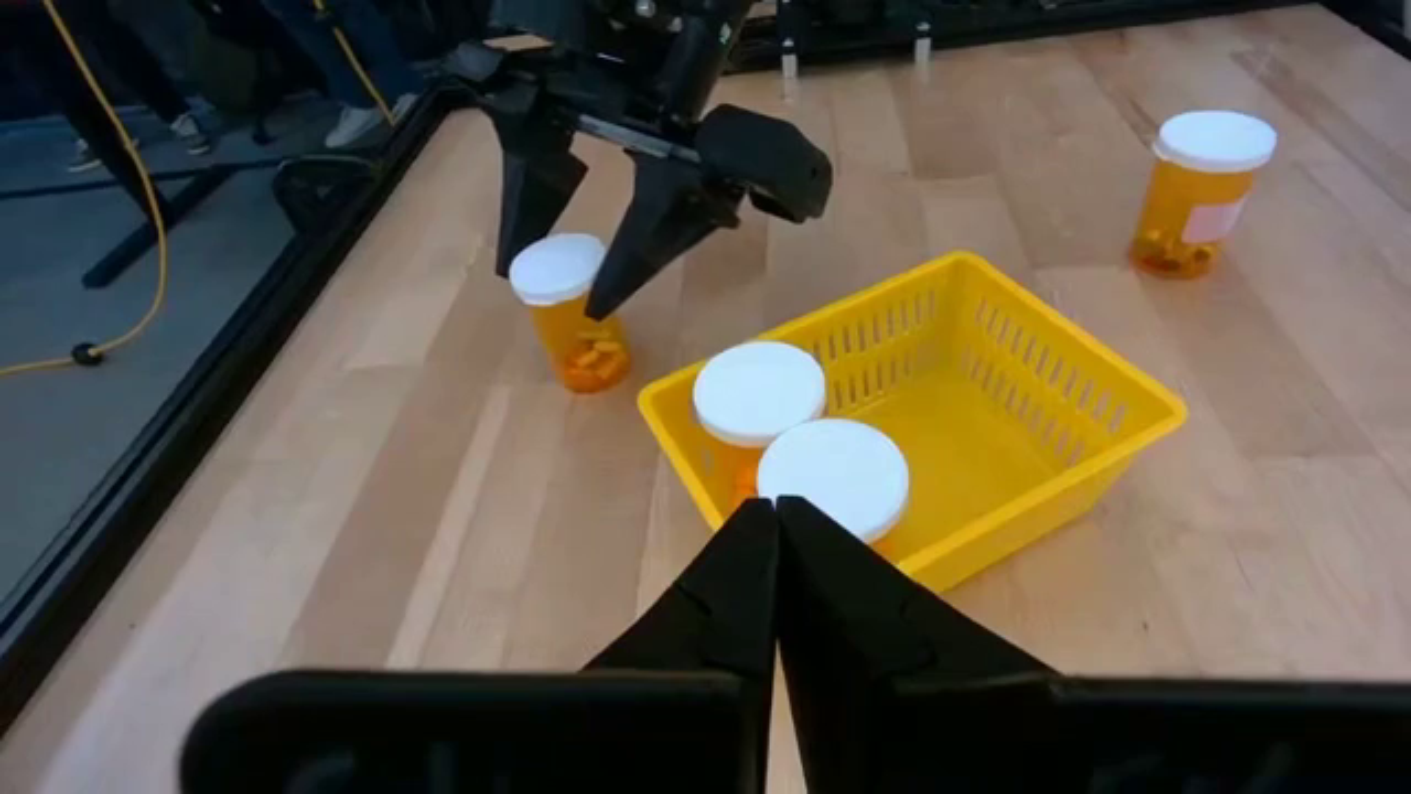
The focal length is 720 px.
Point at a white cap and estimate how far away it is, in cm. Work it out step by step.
Position in the image: (834, 464)
Opposite edges: (774, 442), (907, 501)
Apparent span = √((907 − 774)² + (501 − 442)²) = 145 px
True span ≈ 4.3 cm
Depth = focal length × true span / apparent span = 720 × 4.3 / 145 = 21.4 cm
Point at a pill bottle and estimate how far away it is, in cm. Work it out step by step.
Position in the image: (1213, 146)
Opposite edges: (1154, 171), (1239, 213)
Apparent span = √((1239 − 1154)² + (213 − 171)²) = 95 px
True span ≈ 4.2 cm
Depth = focal length × true span / apparent span = 720 × 4.2 / 95 = 31.8 cm
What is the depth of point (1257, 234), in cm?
36.2
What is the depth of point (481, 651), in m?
0.26
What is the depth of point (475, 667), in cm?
25.4
